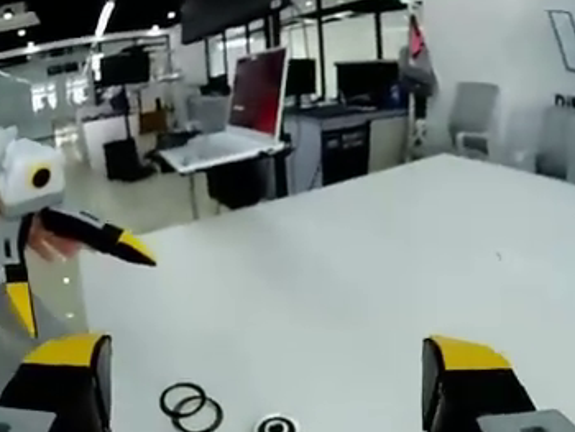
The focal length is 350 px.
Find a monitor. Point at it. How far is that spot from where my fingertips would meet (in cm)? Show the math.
Where the fingertips would meet: at (278, 329), depth ≈ 12.5 cm
Monitor: at (258, 86), depth ≈ 89.4 cm
Forward = object depth − fingertip depth = 89.4 − 12.5 = 76.9 cm
Right of the fingertips ≈ -2.8 cm
Down from the fingertips ≈ -28.3 cm
Total distance = √(forward² + right² + down²) = √(76.9² + (-2.8)² + (-28.3)²) = 82.0 cm
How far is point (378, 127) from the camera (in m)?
2.39
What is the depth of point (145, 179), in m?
3.58
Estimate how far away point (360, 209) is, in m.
0.72
